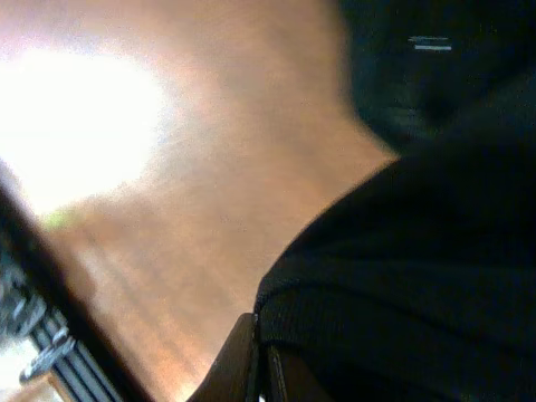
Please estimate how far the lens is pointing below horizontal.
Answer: About 69 degrees.
